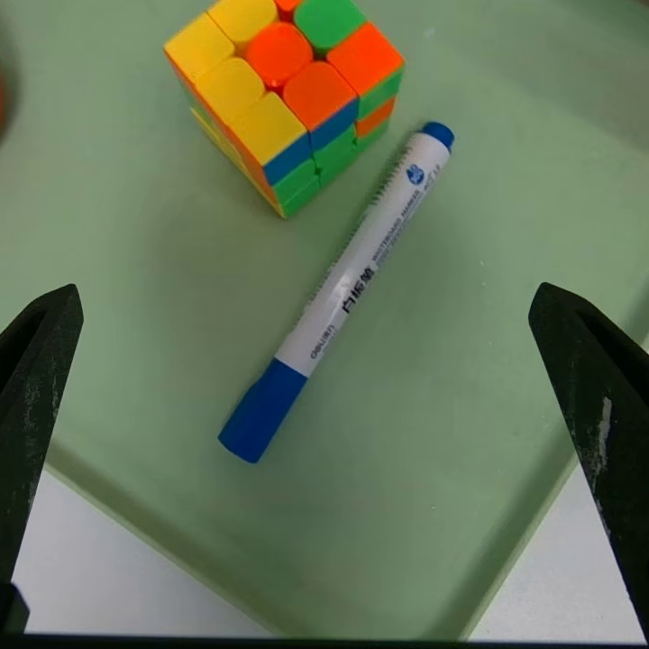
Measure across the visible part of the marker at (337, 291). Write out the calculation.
True size ≈ 14.6 cm
Opposite edges: (234, 454), (443, 125)
Size in the image = sqrt((443 - 234)^2 + (454 - 125)^2) = 390 px
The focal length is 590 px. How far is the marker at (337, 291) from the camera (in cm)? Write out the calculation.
Depth = focal length * true size / size in the image = 590 * 14.6 / 390 = 22.1 cm
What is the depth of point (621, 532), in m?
0.086
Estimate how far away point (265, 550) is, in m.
0.225
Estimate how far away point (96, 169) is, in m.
0.249
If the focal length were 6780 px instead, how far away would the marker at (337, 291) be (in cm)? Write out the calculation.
Depth = focal length * true size / size in the image = 6780 * 14.6 / 390 = 253.8 cm
